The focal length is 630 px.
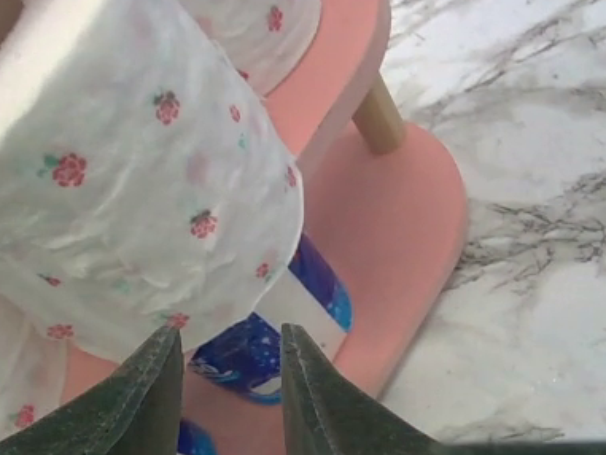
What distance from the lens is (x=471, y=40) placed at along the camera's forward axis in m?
0.52

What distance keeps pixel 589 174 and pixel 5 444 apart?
1.342 feet

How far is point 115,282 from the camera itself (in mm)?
192

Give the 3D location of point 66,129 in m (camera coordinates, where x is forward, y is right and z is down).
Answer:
(0.153, -0.059, -0.024)

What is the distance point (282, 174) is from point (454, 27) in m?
0.36

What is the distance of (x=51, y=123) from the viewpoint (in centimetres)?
15.1

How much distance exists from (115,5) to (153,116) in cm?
3.0

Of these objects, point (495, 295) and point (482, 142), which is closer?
point (495, 295)

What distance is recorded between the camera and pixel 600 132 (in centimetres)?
42.7

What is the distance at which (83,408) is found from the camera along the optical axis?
0.09 metres

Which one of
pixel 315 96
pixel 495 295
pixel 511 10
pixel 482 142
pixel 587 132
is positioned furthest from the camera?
pixel 511 10

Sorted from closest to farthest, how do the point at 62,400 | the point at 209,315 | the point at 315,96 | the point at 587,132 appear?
the point at 209,315 → the point at 62,400 → the point at 315,96 → the point at 587,132

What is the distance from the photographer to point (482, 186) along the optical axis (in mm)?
443

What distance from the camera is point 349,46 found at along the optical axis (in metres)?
0.28

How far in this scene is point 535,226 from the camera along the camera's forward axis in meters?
0.41

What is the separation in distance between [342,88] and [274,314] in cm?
12.7

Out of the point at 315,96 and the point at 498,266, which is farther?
the point at 498,266

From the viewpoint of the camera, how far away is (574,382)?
35.5 centimetres

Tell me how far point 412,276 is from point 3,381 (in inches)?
9.72

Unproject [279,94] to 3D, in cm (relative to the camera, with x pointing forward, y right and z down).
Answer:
(28.2, -1.1, -5.9)

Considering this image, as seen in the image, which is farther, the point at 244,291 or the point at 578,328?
the point at 578,328

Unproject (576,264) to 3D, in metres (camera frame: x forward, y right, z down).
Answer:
(0.389, 0.164, 0.023)

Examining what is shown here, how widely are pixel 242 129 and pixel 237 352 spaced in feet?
0.49
